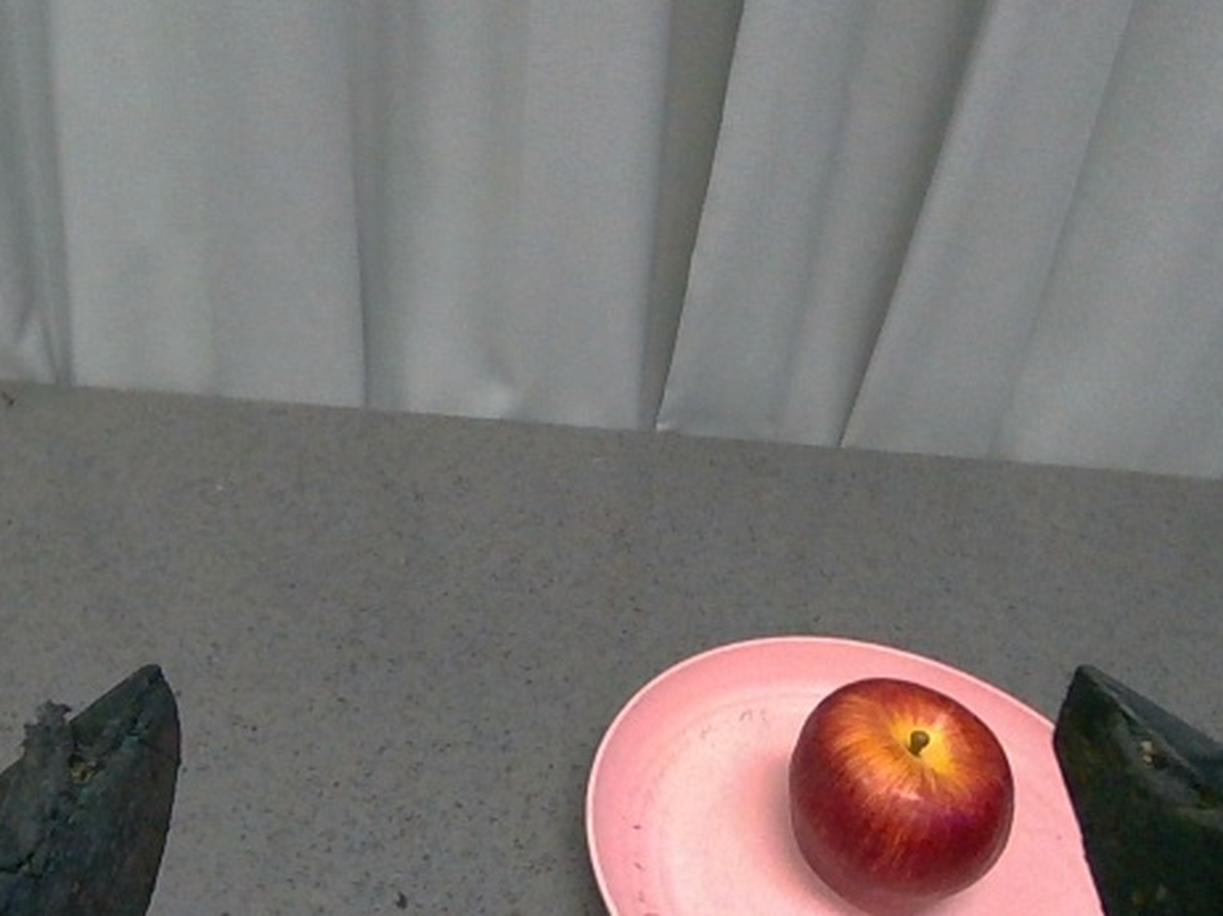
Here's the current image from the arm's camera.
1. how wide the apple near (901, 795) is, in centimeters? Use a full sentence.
Measured across, the apple near (901, 795) comes to 7.7 cm.
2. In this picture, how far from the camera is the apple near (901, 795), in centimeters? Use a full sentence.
Measured from the camera, the apple near (901, 795) is 37.0 cm away.
